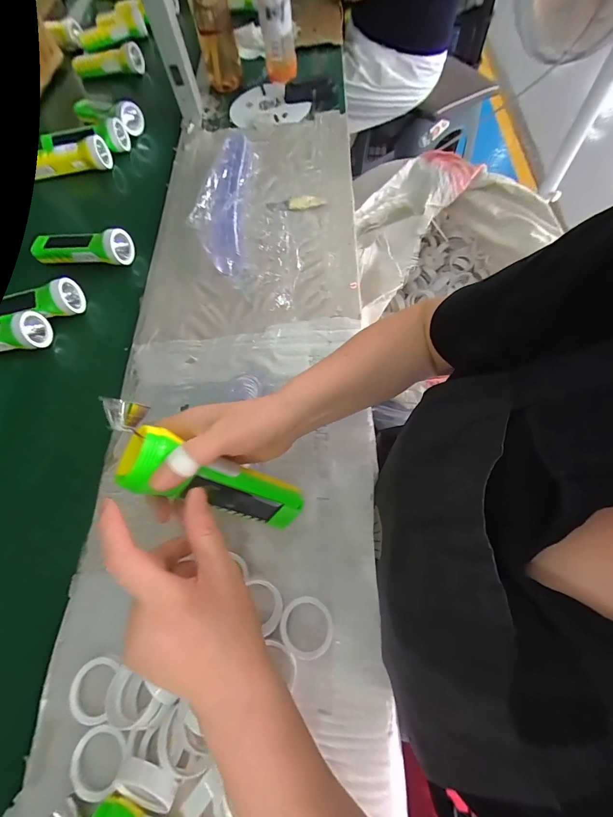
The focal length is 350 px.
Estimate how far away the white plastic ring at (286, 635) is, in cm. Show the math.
Opposite edges: (306, 595), (306, 661)
Actual size ≈ 6.6 cm
Size in pixels = 661 − 595 = 66 px
Depth = focal length × actual size ÷ size in pixels = 350 × 6.6 ÷ 66 = 35.0 cm
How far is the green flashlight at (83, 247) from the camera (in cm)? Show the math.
Opposite edges: (31, 244), (135, 247)
Actual size ≈ 15.9 cm
Size in pixels = √((135 − 31)² + (247 − 244)²) = 104 px
Depth = focal length × actual size ÷ size in pixels = 350 × 15.9 ÷ 104 = 53.5 cm
